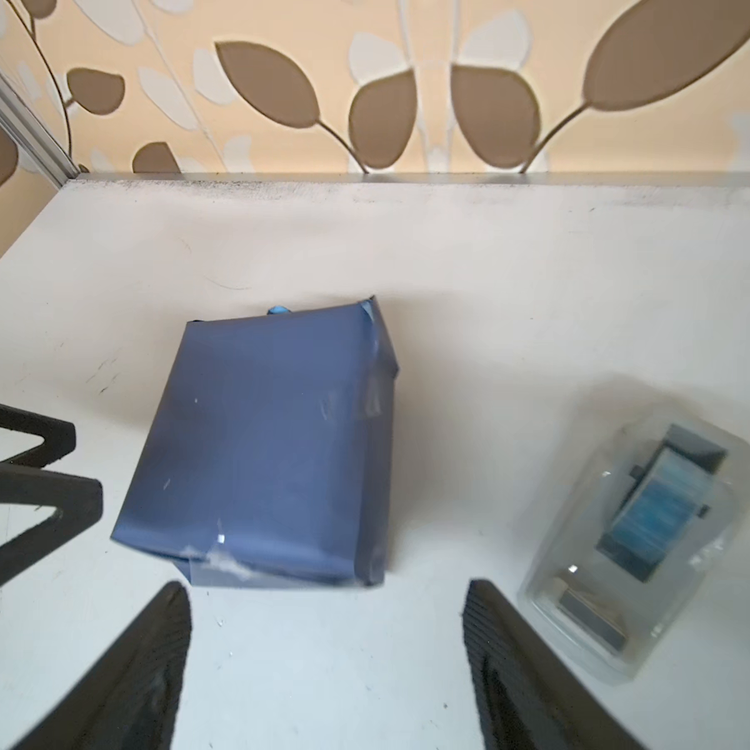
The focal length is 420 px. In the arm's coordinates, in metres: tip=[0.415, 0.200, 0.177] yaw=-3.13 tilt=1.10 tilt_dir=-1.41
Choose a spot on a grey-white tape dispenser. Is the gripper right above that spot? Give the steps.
Grey-white tape dispenser: pixel (642, 527)
Spot straight below the gripper: (410, 645)
Offset right in the picture ≈ 0.109 m
Offset up in the picture ≈ 0.036 m
Picture right, in the arm's axes = (cos(yaw), sin(yaw)) = (cos(-3.13), sin(-3.13)) = (-1.000, -0.012)
Picture up, in the arm's axes = (-sin(yaw), cos(yaw)) = (0.012, -1.000)
Move = offset right × picture right + offset up × picture up = 0.109 × (-1.000, -0.012) + 0.036 × (0.012, -1.000) = (-0.109, -0.037) m
New position = tip + move = (0.415, 0.200) + (-0.109, -0.037) = (0.306, 0.163) m
Length of the move = √((-0.109)² + (-0.037)²) = 0.115 m
Lined up (within 0.02 m)? 0.115 ≥ 0.02, so no
